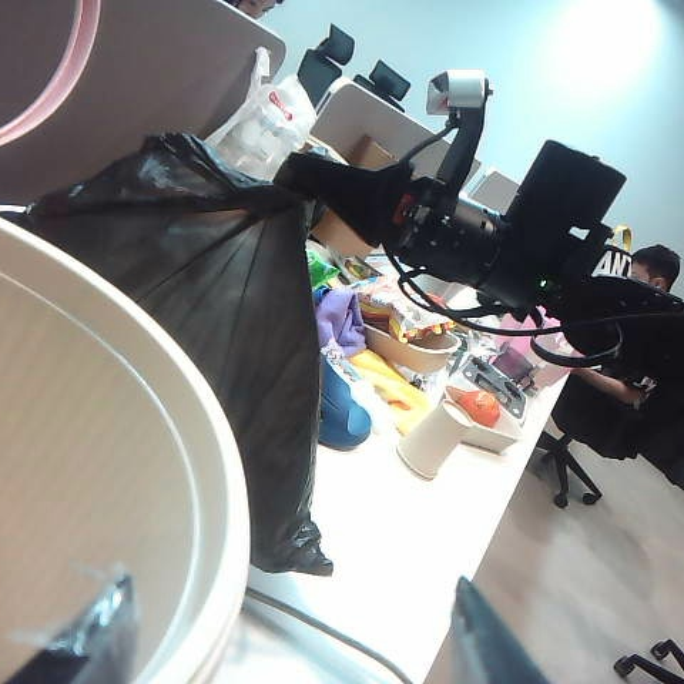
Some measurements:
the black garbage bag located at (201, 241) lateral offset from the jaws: 4.1 in left
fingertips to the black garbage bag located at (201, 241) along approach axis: 14.8 in
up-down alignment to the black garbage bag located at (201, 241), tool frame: 3.2 in down
